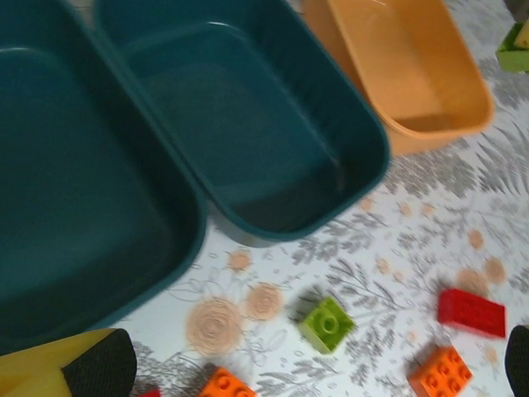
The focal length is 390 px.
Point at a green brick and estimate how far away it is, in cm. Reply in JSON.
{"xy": [325, 323], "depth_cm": 30.3}
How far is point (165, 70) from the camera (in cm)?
34.1
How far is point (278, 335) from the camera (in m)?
0.299
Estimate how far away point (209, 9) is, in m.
0.358
